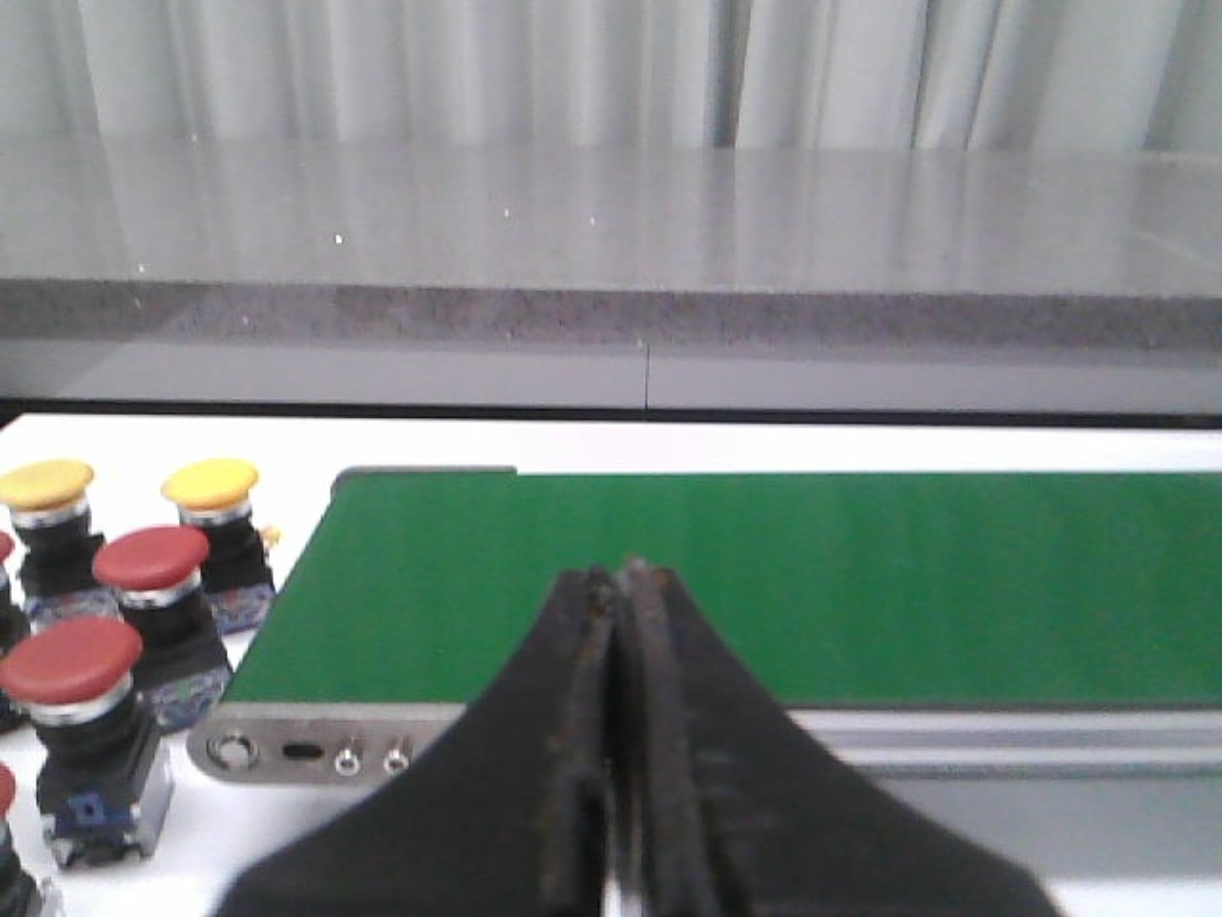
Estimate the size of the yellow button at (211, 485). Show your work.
Physical size ≈ 3.5 cm
Opposite edges: (163, 485), (252, 485)
Apparent size = 252 − 163 = 89 px
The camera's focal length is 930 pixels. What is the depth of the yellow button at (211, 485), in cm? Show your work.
Distance from the camera = focal length × physical size / apparent size = 930 × 3.5 / 89 = 36.6 cm
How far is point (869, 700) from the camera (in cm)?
27.9
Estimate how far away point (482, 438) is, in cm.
60.0
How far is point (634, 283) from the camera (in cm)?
58.9
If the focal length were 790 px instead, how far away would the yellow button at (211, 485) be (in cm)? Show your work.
Distance from the camera = focal length × physical size / apparent size = 790 × 3.5 / 89 = 31.1 cm
